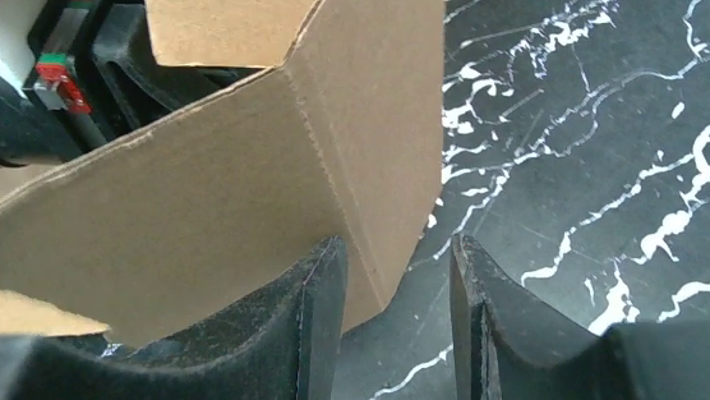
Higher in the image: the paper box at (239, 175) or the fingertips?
The paper box at (239, 175)
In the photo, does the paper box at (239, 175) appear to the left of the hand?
Yes
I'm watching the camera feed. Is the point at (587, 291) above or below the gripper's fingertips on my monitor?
Below
